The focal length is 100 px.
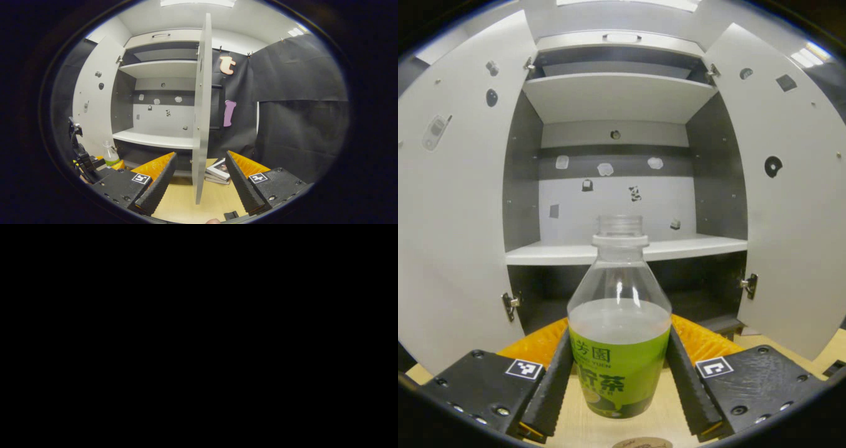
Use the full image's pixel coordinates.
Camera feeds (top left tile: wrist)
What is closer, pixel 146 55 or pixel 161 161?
pixel 161 161

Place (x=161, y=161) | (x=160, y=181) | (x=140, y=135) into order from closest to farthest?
(x=160, y=181)
(x=161, y=161)
(x=140, y=135)

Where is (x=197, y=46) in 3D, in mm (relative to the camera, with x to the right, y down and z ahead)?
(-7, -456, 460)

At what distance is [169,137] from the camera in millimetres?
549

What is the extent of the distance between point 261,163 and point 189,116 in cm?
84.9

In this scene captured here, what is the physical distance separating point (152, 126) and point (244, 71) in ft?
3.90

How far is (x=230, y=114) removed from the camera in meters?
1.05

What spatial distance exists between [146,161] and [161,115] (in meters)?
0.38

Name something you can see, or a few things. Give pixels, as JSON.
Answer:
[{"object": "bottle", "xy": [110, 154]}, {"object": "wooden table", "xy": [187, 199]}]

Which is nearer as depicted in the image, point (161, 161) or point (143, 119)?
point (161, 161)

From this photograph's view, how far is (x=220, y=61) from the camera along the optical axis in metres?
0.98

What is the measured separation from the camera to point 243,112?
3.458ft

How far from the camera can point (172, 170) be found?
4.37 inches

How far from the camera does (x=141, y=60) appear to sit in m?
0.59

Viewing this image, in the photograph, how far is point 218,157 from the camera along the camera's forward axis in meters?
1.05

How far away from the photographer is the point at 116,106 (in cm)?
43.6

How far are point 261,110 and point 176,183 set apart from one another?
3.335ft

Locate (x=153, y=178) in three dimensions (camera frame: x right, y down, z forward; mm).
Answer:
(-47, 74, 72)
